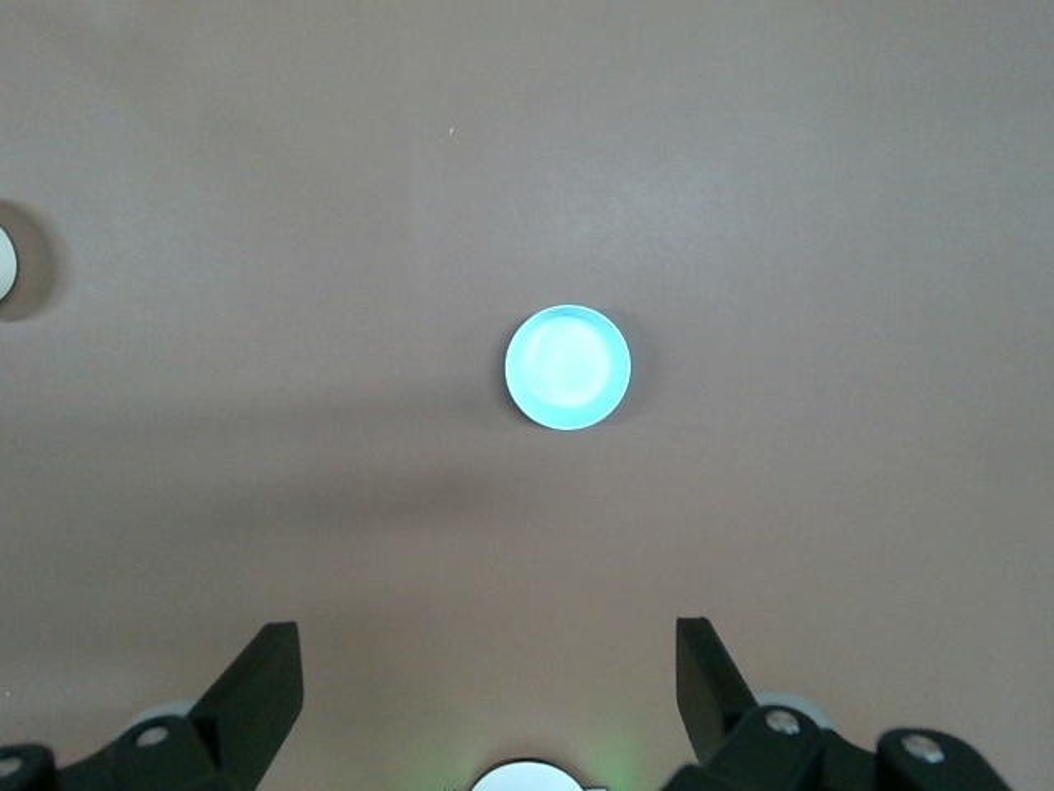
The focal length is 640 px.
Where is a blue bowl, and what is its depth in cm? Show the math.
Position in the image: (567, 369)
Edge pixels: (504, 368), (631, 368)
Size in the image = 631 - 504 = 127 px
Physical size ~ 12.3 cm
Depth = focal length * physical size / size in the image = 640 * 12.3 / 127 = 62.0 cm
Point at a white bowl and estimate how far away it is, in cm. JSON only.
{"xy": [4, 264], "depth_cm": 61.5}
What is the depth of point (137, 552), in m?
0.695
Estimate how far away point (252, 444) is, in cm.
66.9
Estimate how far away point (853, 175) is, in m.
0.608
